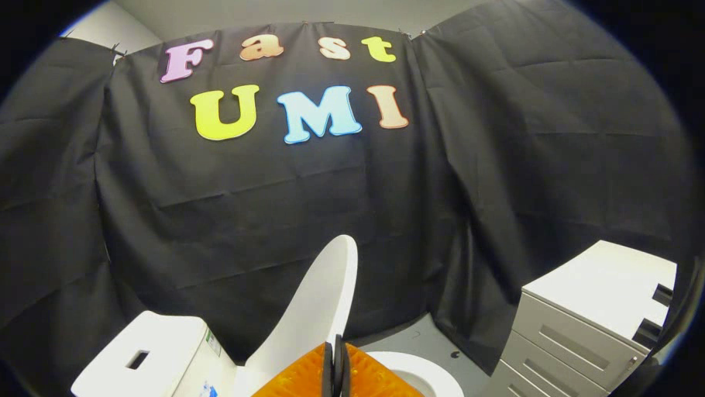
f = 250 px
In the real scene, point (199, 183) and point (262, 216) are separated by 13.1 inches, point to point.
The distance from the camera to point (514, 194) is 37.5 inches.
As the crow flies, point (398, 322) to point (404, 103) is 54.8 inches.
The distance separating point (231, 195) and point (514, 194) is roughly 48.1 inches.
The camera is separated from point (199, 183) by 37.5 inches.
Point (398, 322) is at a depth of 47.4 inches.
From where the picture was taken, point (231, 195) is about 39.5 inches away.
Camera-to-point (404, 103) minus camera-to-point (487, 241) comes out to 11.7 inches.
